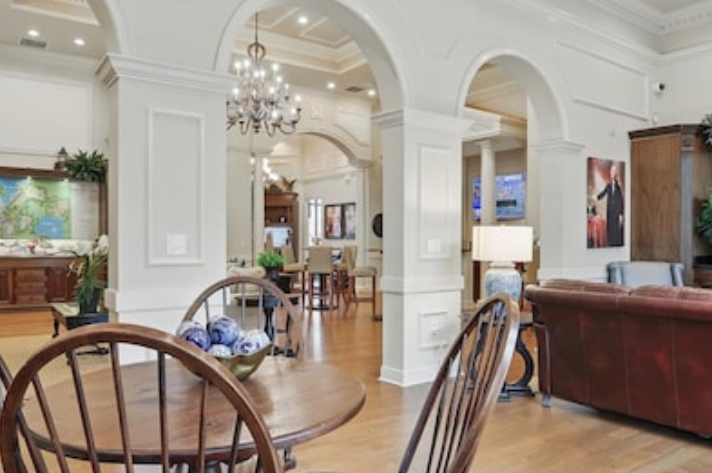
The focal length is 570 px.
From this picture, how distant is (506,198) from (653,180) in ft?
13.2

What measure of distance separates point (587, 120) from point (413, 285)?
2.94 meters

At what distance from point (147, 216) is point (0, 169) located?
6.42 meters

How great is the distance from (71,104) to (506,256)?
7468mm

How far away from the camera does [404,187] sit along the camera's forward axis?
449 cm

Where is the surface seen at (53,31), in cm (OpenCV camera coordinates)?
(-397, -268, 757)

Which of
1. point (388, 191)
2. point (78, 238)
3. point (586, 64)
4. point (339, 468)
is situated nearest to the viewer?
point (339, 468)

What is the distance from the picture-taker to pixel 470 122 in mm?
4921

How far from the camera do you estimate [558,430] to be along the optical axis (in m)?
3.44

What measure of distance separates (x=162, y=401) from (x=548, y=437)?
9.63 ft

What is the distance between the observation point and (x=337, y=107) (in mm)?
10150

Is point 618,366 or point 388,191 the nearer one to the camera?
point 618,366

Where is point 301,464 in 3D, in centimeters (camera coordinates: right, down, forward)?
(-28, 117, 292)

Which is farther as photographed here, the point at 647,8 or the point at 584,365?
the point at 647,8

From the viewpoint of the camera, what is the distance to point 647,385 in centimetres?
331

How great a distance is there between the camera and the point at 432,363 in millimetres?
4639

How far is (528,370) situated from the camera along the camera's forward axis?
13.8 feet

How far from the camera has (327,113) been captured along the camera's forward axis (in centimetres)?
1000

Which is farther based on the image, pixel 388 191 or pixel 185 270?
pixel 388 191

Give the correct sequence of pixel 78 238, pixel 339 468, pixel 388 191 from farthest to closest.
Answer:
1. pixel 78 238
2. pixel 388 191
3. pixel 339 468

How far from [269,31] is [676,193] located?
5.43 metres

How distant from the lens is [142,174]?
10.7ft

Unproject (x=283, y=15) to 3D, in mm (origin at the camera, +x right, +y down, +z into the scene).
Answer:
(-900, -2733, 7172)
